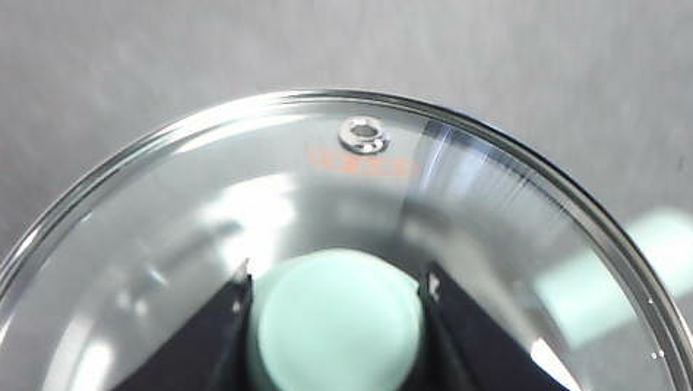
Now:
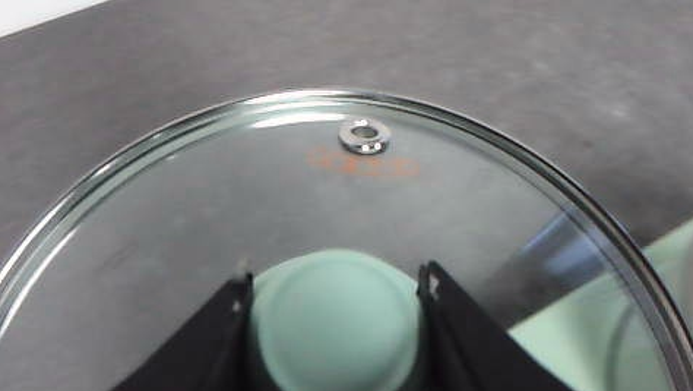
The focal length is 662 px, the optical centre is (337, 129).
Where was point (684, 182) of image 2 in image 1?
hidden
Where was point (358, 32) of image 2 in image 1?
out of view
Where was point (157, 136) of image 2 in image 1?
moved
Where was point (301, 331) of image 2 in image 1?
moved
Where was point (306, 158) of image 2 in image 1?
moved
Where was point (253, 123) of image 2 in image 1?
moved
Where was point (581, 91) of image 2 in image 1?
[150, 123]
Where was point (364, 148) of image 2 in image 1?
moved
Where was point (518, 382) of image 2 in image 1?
on the gripper
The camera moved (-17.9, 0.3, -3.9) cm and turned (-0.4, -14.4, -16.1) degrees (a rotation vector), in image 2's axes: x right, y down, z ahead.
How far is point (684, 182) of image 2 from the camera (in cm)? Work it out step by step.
Match in image 1: hidden, so can't triangulate
Depth: about 43.4 cm
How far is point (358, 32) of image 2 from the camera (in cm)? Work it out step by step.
Match in image 1: out of view, so can't triangulate
Depth: about 50.9 cm
